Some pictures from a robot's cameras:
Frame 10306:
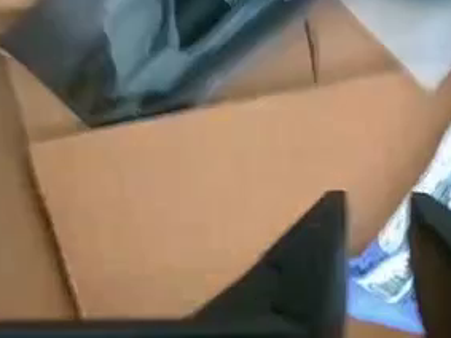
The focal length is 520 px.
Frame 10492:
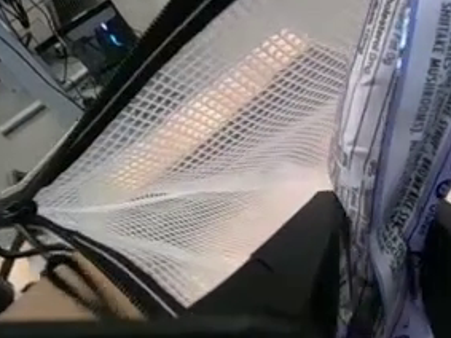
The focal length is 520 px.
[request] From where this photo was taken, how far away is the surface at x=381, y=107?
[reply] 78 millimeters.
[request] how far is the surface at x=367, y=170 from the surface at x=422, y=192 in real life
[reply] 10 millimeters.
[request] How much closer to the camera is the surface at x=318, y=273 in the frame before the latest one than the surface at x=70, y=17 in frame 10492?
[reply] 2090 millimeters.
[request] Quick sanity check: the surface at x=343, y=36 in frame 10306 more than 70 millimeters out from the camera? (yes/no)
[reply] Yes.
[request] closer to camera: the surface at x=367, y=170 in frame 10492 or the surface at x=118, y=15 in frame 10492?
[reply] The surface at x=367, y=170 in frame 10492.
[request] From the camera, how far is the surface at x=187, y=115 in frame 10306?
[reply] 186 millimeters.
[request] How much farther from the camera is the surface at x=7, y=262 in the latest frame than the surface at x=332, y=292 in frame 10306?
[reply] 392 millimeters.
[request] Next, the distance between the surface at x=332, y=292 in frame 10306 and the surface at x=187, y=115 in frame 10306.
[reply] 119 millimeters.
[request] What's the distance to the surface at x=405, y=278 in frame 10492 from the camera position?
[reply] 88 millimeters.
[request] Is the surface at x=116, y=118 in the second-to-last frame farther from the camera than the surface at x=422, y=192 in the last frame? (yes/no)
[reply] Yes.
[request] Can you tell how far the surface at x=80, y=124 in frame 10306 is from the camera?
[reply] 196 millimeters.
